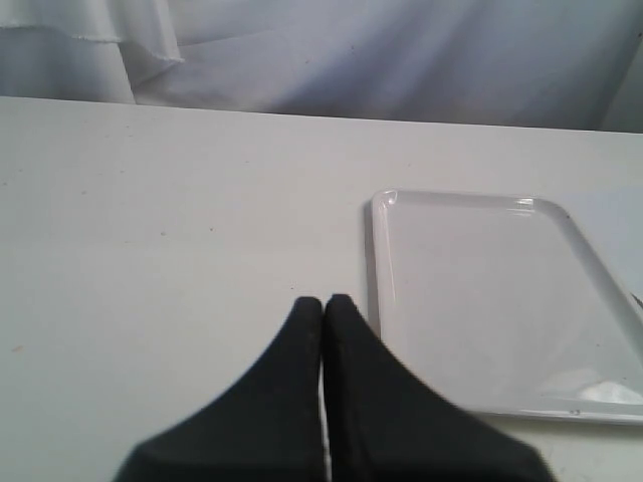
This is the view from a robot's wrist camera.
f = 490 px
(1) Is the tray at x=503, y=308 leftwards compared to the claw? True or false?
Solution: False.
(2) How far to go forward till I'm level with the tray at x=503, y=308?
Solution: Approx. 9.2 inches.
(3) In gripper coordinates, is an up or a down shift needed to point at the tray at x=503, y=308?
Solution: Down.
